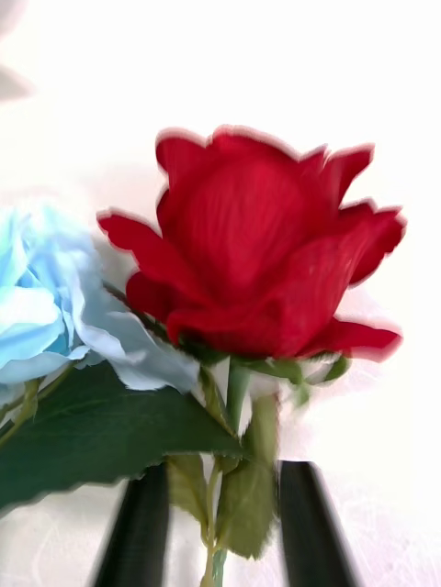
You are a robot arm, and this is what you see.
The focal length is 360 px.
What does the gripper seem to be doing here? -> It seems to be reaching for the stem of a flower, with a jaw on either side of it.
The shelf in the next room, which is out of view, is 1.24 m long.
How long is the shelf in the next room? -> 1.24 m
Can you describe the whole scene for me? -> A red rose, which looks artificial, lies on a pale surface with its green stem and leaves pointing down between two dark, blurry gripper jaws. To its left is part of a light blue flower, with a large dark green leaf below it.
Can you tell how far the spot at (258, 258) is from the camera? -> 85 mm
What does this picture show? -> It shows a red rose and part of a light blue flower on a whitish surface, with two dark gripper jaws at the bottom edge.
